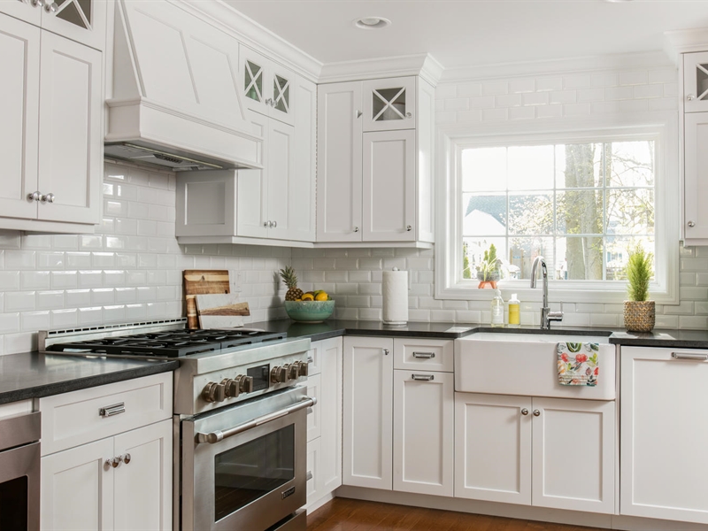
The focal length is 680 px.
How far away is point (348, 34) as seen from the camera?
3505 mm

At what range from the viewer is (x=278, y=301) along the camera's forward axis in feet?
14.0

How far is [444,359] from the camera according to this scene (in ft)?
11.4

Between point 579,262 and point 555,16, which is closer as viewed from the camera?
point 555,16

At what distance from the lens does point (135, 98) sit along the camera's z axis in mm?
2455

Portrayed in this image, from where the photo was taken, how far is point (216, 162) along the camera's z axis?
304 cm

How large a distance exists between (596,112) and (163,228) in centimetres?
246

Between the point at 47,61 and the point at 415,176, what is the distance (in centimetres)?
212

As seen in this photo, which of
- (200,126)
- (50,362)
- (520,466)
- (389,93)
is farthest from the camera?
(389,93)

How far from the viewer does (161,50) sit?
2732mm

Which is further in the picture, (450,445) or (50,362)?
(450,445)

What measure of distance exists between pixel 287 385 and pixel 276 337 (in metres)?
0.22

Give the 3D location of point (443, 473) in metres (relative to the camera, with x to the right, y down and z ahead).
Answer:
(0.46, 1.06, 3.45)

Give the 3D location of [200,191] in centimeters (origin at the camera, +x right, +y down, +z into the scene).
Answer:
(-75, -36, 334)

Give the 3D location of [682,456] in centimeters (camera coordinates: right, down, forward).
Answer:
(152, 88, 311)

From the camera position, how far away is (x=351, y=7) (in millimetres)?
3145

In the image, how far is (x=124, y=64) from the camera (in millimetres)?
2529

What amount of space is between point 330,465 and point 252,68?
6.80ft

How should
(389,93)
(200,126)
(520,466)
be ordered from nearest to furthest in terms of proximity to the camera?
(200,126), (520,466), (389,93)

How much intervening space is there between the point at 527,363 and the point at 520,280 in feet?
2.97

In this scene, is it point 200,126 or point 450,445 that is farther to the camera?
point 450,445

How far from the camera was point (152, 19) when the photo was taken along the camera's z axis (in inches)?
107

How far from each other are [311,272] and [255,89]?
1.37 metres
